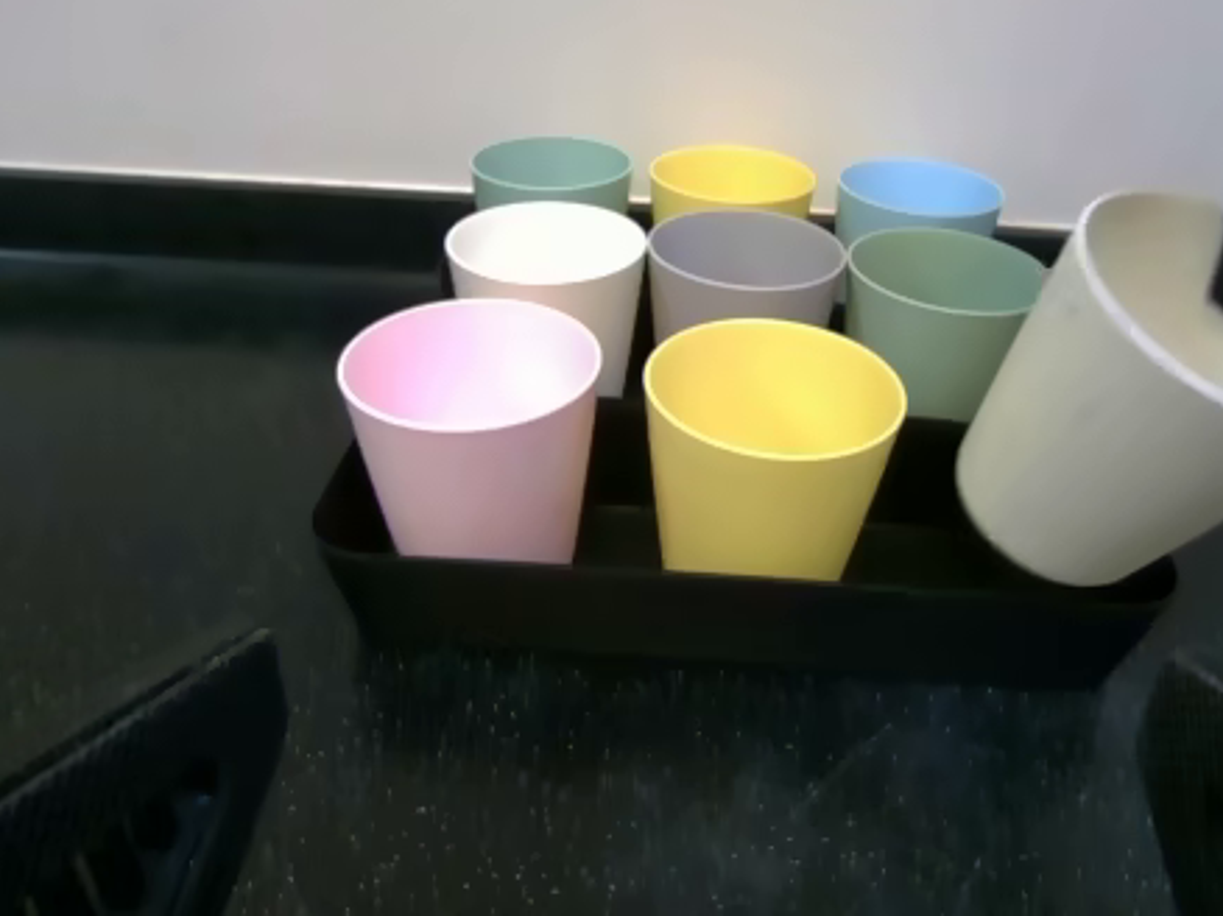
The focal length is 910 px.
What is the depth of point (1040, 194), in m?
0.47
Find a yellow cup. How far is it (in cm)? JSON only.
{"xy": [774, 397], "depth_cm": 30.3}
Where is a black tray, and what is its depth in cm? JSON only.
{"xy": [936, 612], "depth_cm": 26.1}
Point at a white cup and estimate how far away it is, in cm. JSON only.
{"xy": [1165, 411], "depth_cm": 18.9}
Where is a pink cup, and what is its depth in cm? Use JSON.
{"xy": [464, 372], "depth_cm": 29.9}
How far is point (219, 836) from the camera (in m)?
0.09
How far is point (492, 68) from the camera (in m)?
0.46
